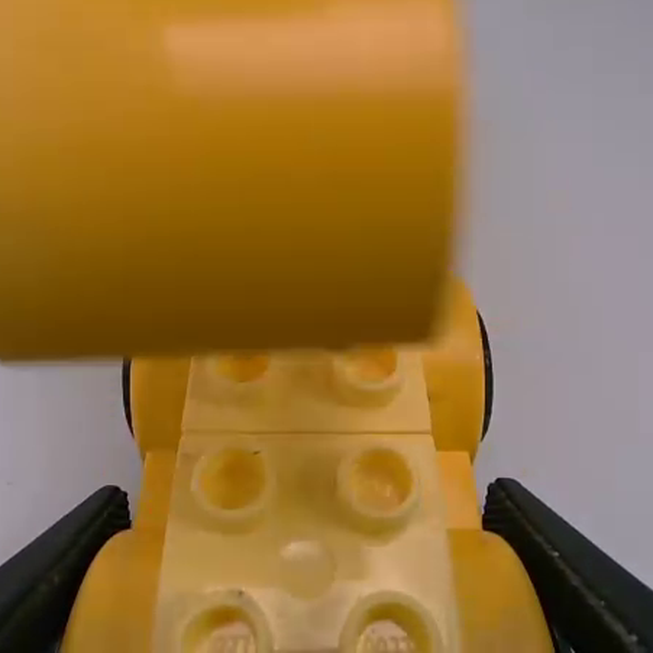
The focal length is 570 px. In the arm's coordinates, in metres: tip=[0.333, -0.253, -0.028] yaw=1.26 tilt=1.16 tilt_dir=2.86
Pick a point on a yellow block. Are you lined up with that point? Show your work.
Yellow block: at (177, 154)
Where the gripper would land if it went straight down: (306, 516)
Gap right in the picture ≈ -0.002 m
Gap up in the picture ≈ -0.007 m, after correcting for the viewing angle (in raw pixels, the point is above the landing spot)
Picture right, in the arm's axes = (cos(yaw), sin(yaw)) = (cos(1.26), sin(1.26)) = (0.306, 0.952)
Picture up, in the arm's axes = (-sin(yaw), cos(yaw)) = (-0.952, 0.306)
Move = gap right × picture right + gap up × picture up = -0.002 × (0.306, 0.952) + (-0.007) × (-0.952, 0.306) = (0.006, -0.004) m
Target = tip + move = (0.333, -0.253) + (0.006, -0.004) = (0.339, -0.257) m
Length of the move = √(0.006² + (-0.004)²) = 0.007 m
Lined up (within 0.02 m)? 0.007 < 0.02, so yes
